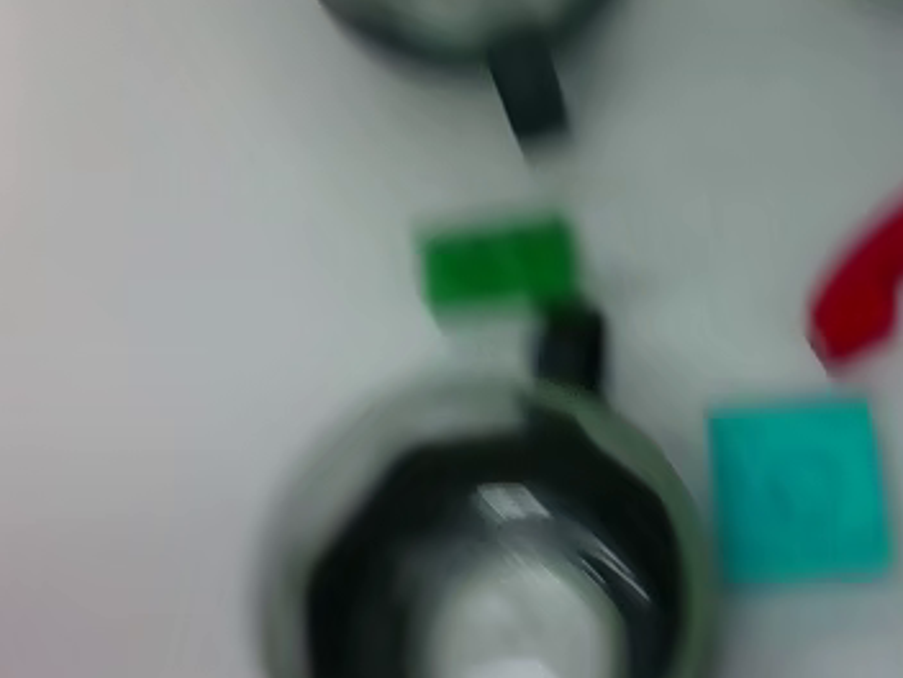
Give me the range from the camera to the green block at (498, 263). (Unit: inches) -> about 12.5 in
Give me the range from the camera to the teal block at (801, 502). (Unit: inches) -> about 11.6 in
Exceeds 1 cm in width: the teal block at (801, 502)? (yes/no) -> yes
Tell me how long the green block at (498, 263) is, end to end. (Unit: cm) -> about 3.2 cm
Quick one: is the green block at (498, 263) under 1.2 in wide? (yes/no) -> yes
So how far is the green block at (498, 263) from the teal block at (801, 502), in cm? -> about 7.8 cm
